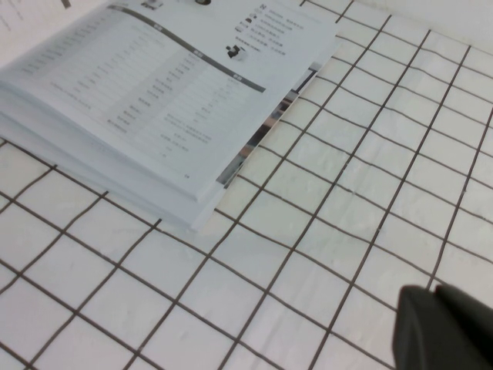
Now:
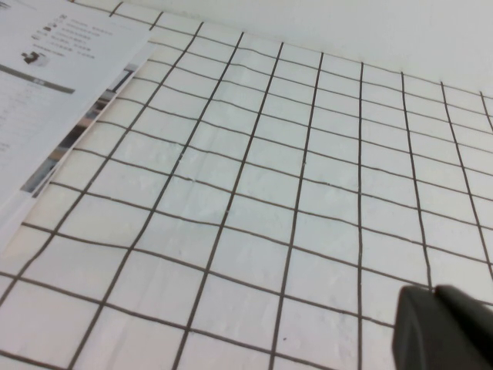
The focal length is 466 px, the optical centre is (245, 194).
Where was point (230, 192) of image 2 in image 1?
[385, 210]
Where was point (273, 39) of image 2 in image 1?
[460, 41]
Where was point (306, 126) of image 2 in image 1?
[475, 148]
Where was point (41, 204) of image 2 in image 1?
[229, 194]
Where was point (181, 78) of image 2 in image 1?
[359, 80]
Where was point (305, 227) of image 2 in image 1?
[450, 260]
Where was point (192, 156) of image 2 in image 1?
[355, 166]
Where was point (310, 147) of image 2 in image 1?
[474, 174]
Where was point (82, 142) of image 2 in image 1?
[266, 140]
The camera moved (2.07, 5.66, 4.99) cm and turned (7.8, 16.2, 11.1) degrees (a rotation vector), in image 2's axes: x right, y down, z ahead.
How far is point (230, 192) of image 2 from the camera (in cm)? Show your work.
Same point in image 1: (385, 210)
Lens distortion: small
With the camera's turn undone = (385, 210) rotated by (-7.8, -16.2, -11.1) degrees = (257, 258)
Disparity in y = 258 - 192 = 66 px
Pixels from centre = 258 - 194 = 64 px
Depth = (focal length * move down - pixels from centre * move ahead) / disparity = (466 * 5.66 - 64 * 4.99) / 66 = (2637.56 - 319.36) / 66 = 2318.2 / 66 = 35.1 cm
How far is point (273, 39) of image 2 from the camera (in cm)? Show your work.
Same point in image 1: (460, 41)
Lens distortion: small
With the camera's turn undone = (460, 41) rotated by (-7.8, -16.2, -11.1) degrees = (288, 95)
Disparity in y = 95 - 39 = 56 px
Pixels from centre = 95 - 194 = -99 px
Depth = (focal length * move down - pixels from centre * move ahead) / disparity = (466 * 5.66 - (-99) * 4.99) / 56 = (2637.56 - (-494.01)) / 56 = 3131.57 / 56 = 55.9 cm
